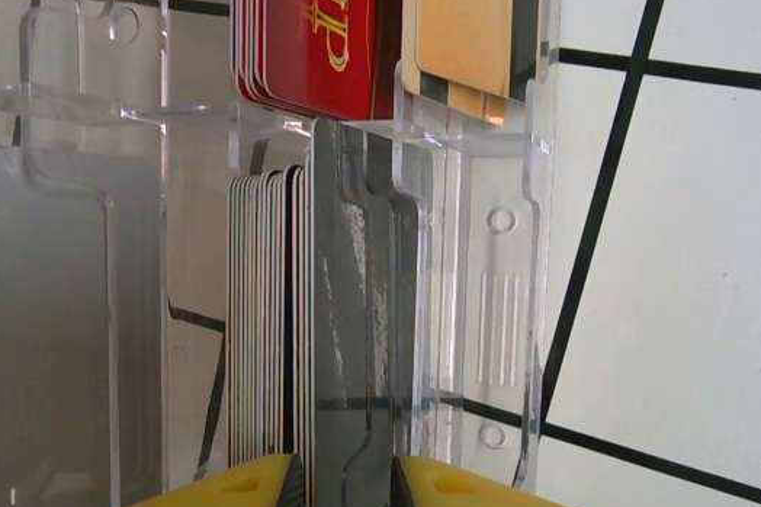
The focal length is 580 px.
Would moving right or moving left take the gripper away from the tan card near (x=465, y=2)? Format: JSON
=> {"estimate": "left"}
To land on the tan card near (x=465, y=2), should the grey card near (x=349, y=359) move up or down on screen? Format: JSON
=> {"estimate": "up"}
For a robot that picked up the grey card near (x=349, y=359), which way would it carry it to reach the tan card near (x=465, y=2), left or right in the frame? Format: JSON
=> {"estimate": "right"}
